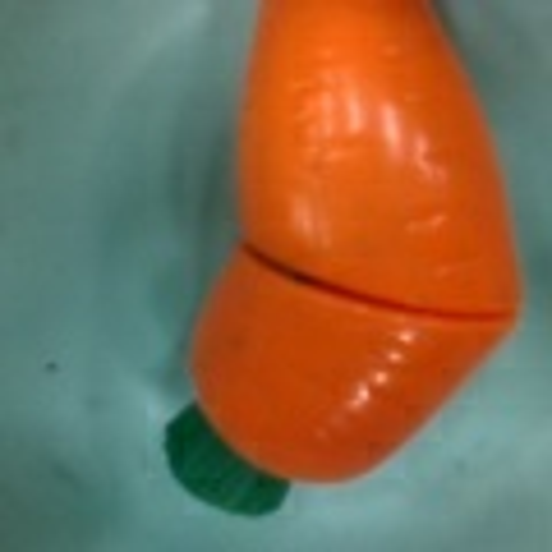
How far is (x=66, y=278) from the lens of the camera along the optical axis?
0.354ft

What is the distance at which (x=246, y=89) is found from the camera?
8.3cm

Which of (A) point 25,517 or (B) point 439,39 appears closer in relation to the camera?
(B) point 439,39

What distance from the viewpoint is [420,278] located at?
76mm

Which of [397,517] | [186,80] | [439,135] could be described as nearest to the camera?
[439,135]

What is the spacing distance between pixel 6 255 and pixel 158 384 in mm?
31

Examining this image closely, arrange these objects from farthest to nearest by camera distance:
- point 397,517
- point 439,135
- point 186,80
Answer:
point 397,517 > point 186,80 > point 439,135

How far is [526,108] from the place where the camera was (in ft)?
0.33

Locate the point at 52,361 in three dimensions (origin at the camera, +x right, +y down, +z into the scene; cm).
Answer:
(-3.8, 1.0, 11.0)

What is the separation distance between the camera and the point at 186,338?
0.376ft

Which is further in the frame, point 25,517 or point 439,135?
point 25,517

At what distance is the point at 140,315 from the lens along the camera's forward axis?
0.11m

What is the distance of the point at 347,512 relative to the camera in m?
0.12

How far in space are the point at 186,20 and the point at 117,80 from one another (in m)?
0.01

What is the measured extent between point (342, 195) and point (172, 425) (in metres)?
0.05

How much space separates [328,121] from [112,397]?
2.46 inches

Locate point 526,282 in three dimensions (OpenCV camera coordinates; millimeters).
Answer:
(37, -2, 112)

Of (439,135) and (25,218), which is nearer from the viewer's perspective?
(439,135)

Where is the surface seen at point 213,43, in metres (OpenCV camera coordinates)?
(-0.011, -0.035, 0.095)

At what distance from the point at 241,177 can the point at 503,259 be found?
0.106 ft

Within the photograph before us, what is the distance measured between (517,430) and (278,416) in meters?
0.05

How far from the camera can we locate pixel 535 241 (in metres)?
0.11

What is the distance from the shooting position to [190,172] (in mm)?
106
